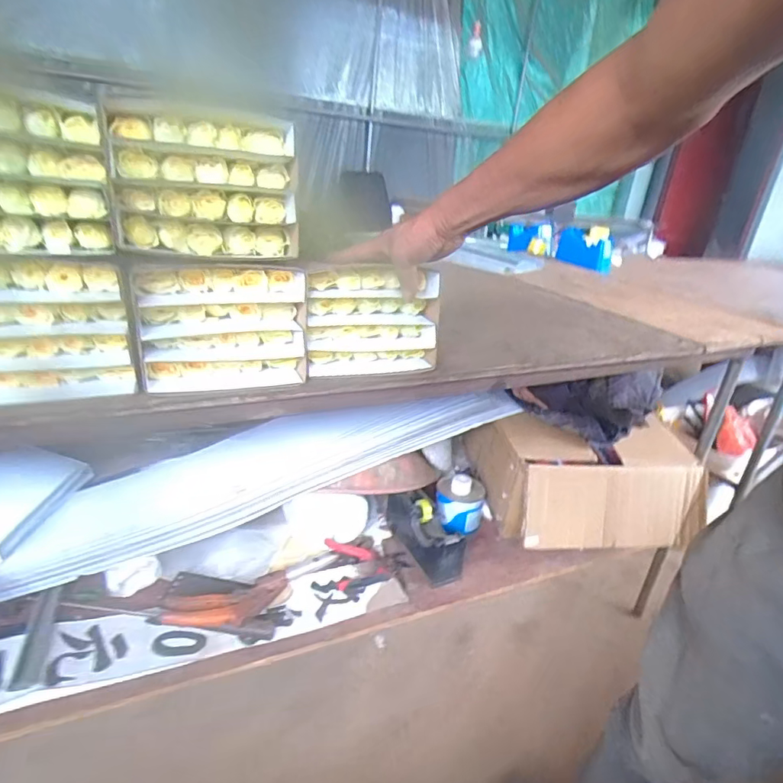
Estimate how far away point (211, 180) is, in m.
0.506
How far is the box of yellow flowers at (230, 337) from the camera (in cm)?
58.5
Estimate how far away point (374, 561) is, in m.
0.906
